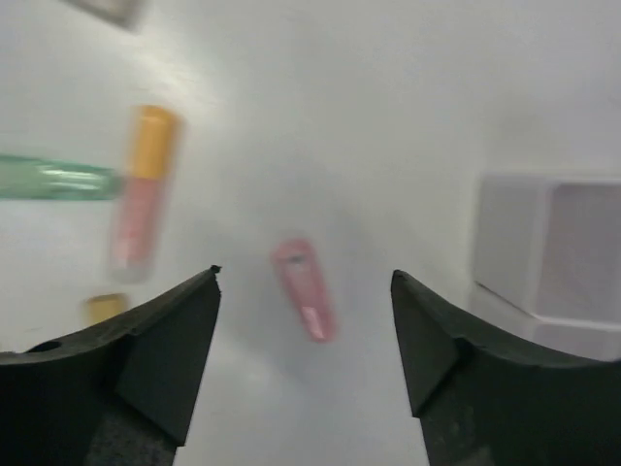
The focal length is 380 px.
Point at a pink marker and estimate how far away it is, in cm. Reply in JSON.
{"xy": [306, 290], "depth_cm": 28.0}
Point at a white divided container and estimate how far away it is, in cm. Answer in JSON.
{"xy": [549, 251], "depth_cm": 28.6}
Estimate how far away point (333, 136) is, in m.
0.271
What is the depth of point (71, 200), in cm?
24.0
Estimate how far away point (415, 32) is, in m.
0.266
